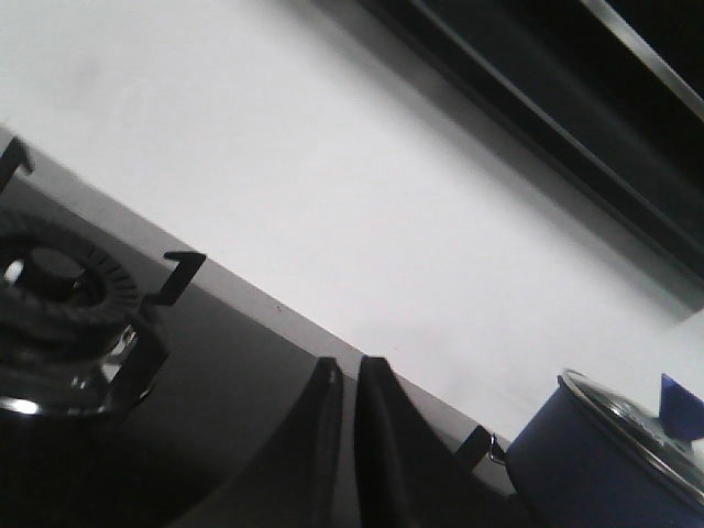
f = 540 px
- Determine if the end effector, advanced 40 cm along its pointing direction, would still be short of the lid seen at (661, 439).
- No.
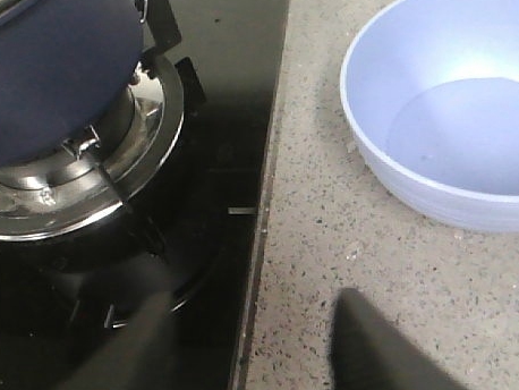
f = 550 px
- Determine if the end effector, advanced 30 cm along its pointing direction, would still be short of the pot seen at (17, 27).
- No.
